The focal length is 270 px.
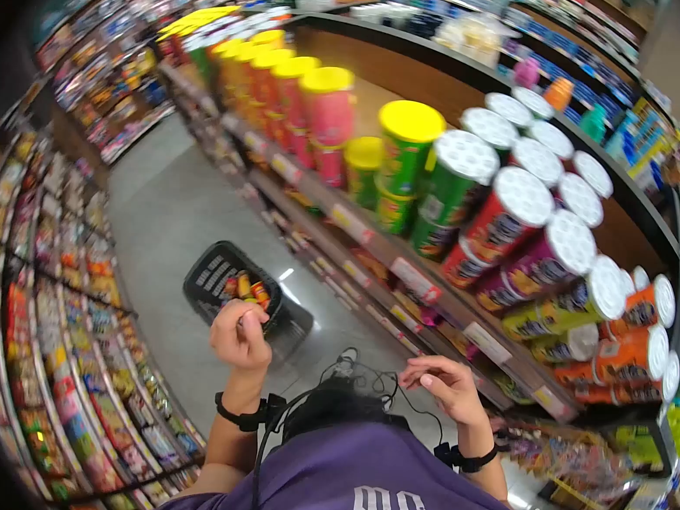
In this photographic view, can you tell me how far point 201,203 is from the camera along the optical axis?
2292mm

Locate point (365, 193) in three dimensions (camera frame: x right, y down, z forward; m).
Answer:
(0.041, -0.101, 0.429)

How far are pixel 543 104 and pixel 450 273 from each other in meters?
0.335

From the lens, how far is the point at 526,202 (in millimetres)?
217

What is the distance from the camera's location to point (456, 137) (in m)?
0.258

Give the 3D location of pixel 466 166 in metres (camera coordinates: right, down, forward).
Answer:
(0.127, -0.090, 0.240)

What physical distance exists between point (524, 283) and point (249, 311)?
12.65 inches

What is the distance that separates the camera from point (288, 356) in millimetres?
1491

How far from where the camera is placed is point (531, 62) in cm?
47.8

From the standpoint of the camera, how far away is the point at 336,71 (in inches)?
12.62

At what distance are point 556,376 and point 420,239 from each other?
360 mm

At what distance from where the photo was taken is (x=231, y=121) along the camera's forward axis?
66.3 cm

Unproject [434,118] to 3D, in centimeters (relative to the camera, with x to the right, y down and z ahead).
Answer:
(10.5, -15.6, 26.4)

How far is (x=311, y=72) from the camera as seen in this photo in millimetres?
323

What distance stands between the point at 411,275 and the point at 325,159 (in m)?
0.249

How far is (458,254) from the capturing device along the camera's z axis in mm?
360
